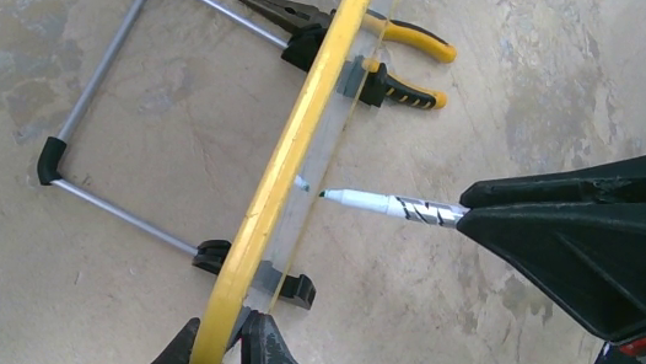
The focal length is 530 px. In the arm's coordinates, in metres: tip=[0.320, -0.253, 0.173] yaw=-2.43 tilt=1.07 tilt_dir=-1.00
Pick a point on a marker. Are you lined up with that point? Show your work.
Marker: pixel (388, 206)
Going straight down, the gripper lands at: (169, 336)
Gap right in the picture ≈ 0.086 m
Gap up in the picture ≈ 0.058 m
Picture right, in the arm's axes = (cos(yaw), sin(yaw)) = (cos(-2.43), sin(-2.43)) = (-0.757, -0.653)
Picture up, in the arm's axes = (-sin(yaw), cos(yaw)) = (0.653, -0.757)
Move = gap right · picture right + gap up · picture up = 0.086 · (-0.757, -0.653) + 0.058 · (0.653, -0.757) = (-0.027, -0.100) m
Goal = tip + move = (0.320, -0.253) + (-0.027, -0.100) = (0.293, -0.353) m
Length of the move = √((-0.027)² + (-0.100)²) = 0.104 m
Lined up (within 0.02 m)? 0.104 ≥ 0.02, so no
